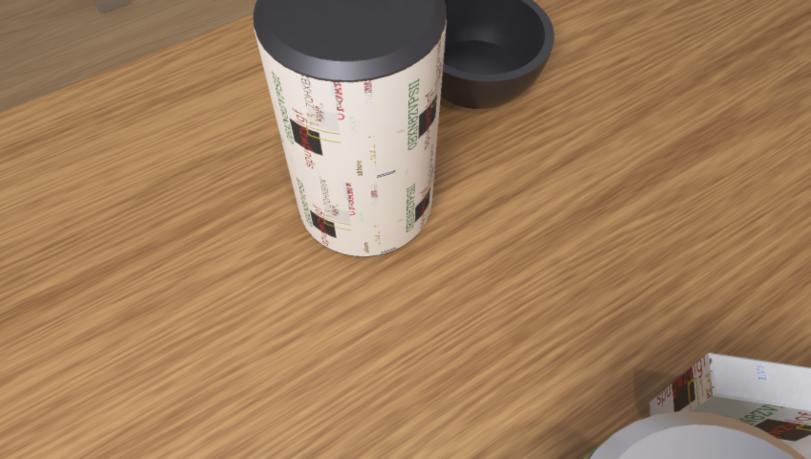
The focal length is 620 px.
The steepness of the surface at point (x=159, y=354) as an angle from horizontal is 0 degrees.
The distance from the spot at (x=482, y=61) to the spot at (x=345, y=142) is 0.171 meters.
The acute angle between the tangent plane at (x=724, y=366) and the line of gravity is 90 degrees.
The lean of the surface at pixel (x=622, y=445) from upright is 45 degrees.
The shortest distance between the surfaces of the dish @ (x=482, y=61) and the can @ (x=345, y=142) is 0.039 meters.
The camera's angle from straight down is 32 degrees.
